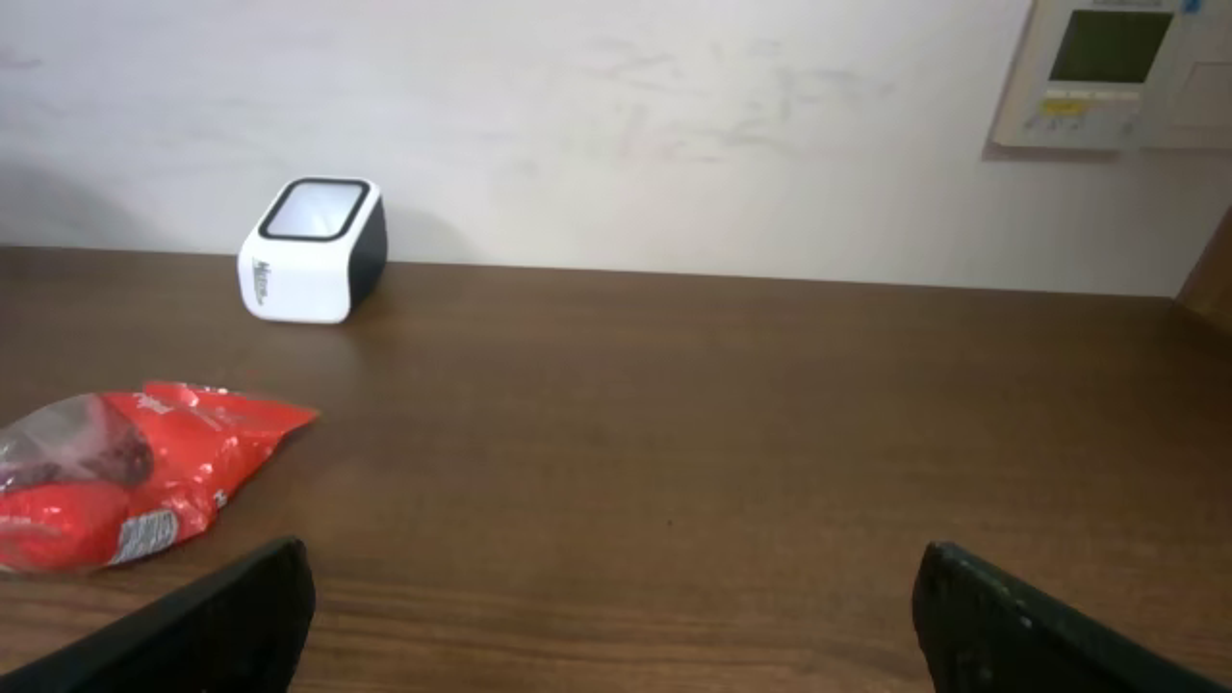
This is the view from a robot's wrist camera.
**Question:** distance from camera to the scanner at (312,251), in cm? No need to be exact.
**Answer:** 49

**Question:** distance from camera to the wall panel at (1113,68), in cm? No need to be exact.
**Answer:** 55

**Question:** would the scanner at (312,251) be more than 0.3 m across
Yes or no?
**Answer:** No

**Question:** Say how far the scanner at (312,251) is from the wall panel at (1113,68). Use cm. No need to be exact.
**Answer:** 70

